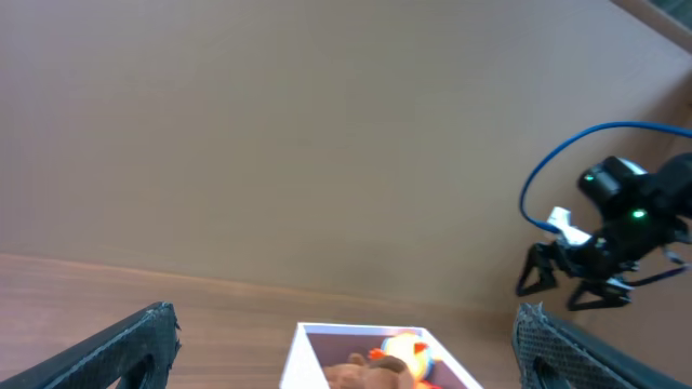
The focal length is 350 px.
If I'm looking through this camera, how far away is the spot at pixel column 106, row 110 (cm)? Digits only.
50.9
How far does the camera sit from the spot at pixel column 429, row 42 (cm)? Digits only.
61.8
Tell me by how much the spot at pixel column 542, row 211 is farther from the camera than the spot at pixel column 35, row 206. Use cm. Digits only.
30.1
